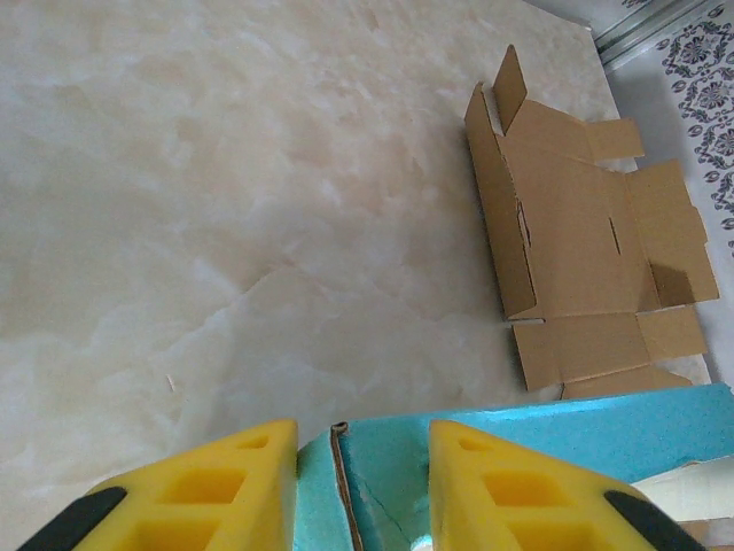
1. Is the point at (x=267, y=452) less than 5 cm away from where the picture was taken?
No
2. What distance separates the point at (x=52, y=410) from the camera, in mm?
158
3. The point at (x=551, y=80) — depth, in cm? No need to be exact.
45
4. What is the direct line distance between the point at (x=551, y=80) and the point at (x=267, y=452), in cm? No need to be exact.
48
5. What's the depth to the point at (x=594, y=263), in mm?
401
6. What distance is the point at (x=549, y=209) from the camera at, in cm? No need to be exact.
38
